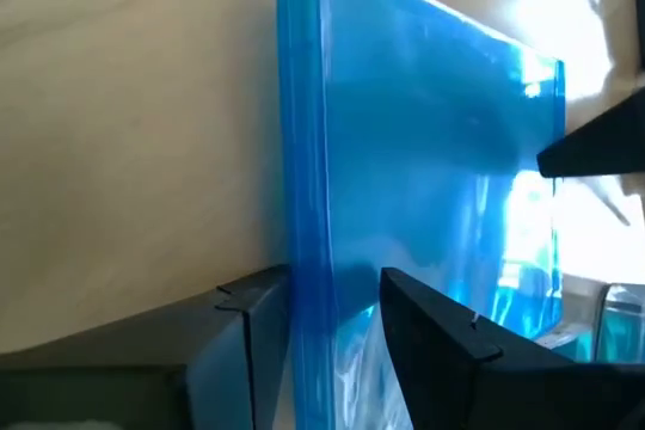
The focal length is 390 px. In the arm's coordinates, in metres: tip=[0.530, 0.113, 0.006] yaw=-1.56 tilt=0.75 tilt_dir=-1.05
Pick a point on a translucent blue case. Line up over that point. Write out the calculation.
Translucent blue case: pixel (422, 100)
Where the gripper would land: (336, 281)
Error right in the picture ≈ 0.040 m
Error up in the picture ≈ 0.059 m
Picture right, in the arm's axes = (cos(yaw), sin(yaw)) = (cos(-1.56), sin(-1.56)) = (0.011, -1.000)
Picture up, in the arm's axes = (-sin(yaw), cos(yaw)) = (1.000, 0.011)
Move = error right * picture right + error up * picture up = 0.040 * (0.011, -1.000) + 0.059 * (1.000, 0.011) = (0.059, -0.039) m
Target = tip + move = (0.530, 0.113) + (0.059, -0.039) = (0.589, 0.074) m
Distance to move = sqrt(0.059^2 + (-0.039)^2) = 0.071 m
Already lined up (within 0.02 m)? 0.071 >= 0.02, so no
